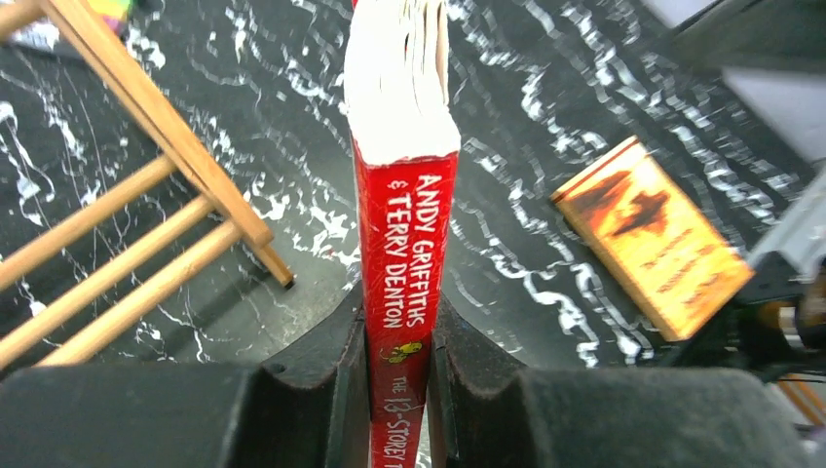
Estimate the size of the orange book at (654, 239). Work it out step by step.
True span ≈ 17.9 cm
Edge pixels: (592, 163), (715, 312)
Span in pixels = sqrt((715 - 592)^2 + (312 - 163)^2) = 193 px
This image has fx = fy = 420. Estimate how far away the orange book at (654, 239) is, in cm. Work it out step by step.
Distance = focal length * true span / span in pixels = 420 * 17.9 / 193 = 39.0 cm
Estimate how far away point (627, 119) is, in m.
0.465
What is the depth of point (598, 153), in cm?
44.4
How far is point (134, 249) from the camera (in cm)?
29.8
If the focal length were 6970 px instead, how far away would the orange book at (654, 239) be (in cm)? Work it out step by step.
Distance = focal length * true span / span in pixels = 6970 * 17.9 / 193 = 646.4 cm
